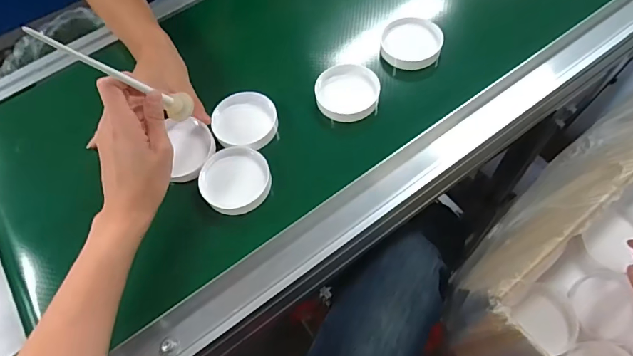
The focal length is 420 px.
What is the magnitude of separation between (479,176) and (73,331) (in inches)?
35.32

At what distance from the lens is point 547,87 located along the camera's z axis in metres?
0.507

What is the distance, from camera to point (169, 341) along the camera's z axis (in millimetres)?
396

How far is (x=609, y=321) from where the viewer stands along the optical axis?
0.472 m

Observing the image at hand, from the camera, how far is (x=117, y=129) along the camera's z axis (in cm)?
38.2

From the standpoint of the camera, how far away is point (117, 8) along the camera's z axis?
556 mm

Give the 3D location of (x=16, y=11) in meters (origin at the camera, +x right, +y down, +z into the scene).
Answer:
(-1.180, -0.658, 1.660)

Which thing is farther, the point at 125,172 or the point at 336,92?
the point at 336,92

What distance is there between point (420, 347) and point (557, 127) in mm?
419

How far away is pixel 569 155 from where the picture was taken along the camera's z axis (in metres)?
0.497

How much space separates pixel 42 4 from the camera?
172.3 cm

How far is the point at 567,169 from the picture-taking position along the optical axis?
0.469m

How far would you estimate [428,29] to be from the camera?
1.798 feet

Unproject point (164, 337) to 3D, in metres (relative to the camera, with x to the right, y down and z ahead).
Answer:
(-0.145, 0.153, 0.403)

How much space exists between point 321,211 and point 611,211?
0.348m

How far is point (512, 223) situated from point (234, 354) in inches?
32.03

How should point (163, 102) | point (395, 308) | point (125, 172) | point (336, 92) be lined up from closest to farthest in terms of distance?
point (125, 172) < point (163, 102) < point (395, 308) < point (336, 92)

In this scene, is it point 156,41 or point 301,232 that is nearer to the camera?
point 301,232

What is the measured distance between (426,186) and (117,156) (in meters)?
0.319

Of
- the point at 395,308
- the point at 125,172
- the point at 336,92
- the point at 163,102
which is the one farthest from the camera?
the point at 336,92

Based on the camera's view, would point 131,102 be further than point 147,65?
No

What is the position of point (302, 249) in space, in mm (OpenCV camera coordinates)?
(-15, 75, 442)

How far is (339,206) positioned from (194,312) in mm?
181
